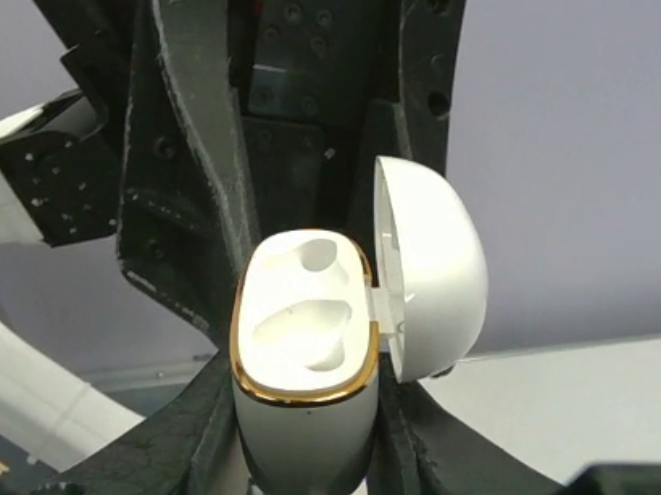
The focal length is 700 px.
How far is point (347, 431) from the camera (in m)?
0.103
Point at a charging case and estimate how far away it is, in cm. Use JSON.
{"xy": [320, 318], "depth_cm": 11.1}
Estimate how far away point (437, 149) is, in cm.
20.1
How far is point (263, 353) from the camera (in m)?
0.104
